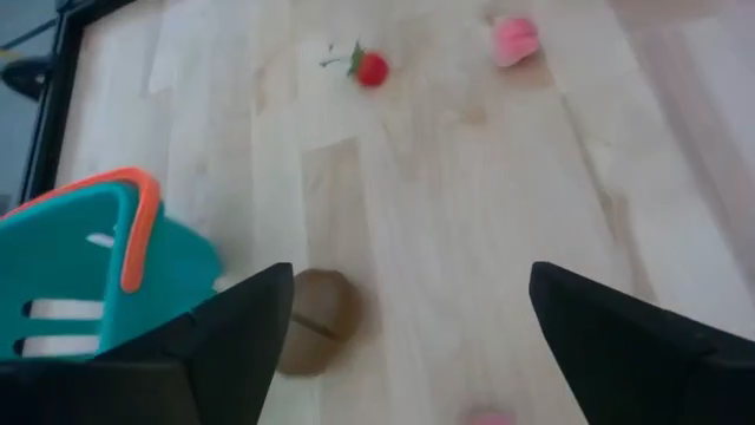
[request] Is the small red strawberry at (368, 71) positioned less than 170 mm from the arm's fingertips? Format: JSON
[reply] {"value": false}
